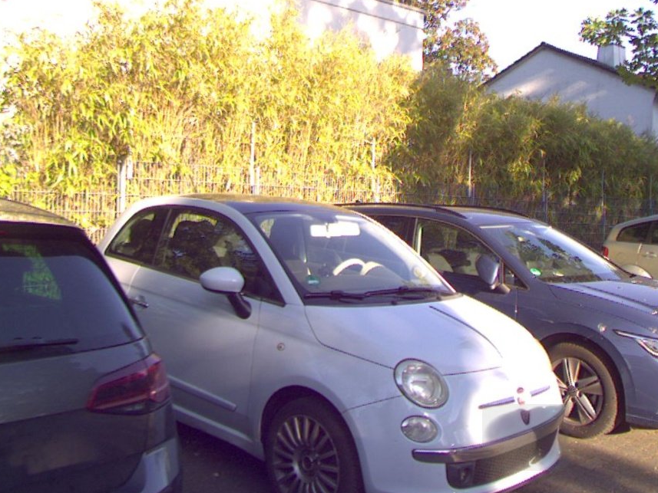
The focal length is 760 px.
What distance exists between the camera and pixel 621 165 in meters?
18.3

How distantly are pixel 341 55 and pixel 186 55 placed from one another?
243cm

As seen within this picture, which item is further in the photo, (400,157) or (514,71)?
(514,71)

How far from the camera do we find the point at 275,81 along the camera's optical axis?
421 inches

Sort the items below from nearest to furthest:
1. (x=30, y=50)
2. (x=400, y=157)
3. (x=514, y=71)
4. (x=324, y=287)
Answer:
(x=324, y=287) < (x=30, y=50) < (x=400, y=157) < (x=514, y=71)

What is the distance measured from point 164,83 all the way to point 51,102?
139cm

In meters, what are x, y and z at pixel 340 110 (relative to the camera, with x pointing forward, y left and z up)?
(10.99, -0.15, 1.89)

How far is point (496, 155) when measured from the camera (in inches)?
560

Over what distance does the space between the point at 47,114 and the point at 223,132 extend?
2245mm

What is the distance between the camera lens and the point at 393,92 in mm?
12072

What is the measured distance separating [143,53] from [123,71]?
35cm

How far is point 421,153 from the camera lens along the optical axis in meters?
12.9

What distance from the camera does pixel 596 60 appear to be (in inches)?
1175

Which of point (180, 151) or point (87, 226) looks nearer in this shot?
point (87, 226)

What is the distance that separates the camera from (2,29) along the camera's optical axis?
26.8 feet

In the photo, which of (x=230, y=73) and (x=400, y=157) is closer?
(x=230, y=73)

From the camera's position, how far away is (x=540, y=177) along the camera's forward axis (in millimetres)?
15244

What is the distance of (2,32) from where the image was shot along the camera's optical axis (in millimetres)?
8183

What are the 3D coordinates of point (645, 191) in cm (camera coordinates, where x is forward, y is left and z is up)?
(1899, -774, 131)

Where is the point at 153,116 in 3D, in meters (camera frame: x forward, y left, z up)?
(9.47, 2.23, 1.57)

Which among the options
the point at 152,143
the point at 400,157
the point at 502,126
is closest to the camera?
the point at 152,143

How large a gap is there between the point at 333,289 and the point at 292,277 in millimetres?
601

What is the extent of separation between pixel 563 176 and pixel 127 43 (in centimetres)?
1048
